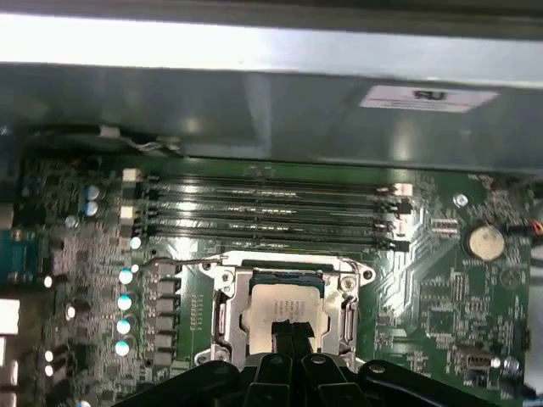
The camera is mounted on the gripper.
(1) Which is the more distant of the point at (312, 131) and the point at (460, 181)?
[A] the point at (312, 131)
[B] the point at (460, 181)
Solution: B
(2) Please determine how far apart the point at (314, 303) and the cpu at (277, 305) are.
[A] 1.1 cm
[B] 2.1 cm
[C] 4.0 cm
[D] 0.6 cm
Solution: B
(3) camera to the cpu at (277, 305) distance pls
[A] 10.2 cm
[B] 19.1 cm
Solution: B
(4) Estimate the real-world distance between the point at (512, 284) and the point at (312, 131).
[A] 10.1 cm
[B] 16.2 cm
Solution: B
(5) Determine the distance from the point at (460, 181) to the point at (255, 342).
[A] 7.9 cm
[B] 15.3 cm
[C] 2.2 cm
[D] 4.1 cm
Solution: B
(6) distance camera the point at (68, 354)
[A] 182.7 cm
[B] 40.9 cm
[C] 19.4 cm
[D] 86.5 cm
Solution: C
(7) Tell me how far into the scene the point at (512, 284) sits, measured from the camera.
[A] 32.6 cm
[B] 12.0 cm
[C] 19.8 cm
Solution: C
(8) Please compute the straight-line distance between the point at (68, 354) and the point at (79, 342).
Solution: 0.8 cm
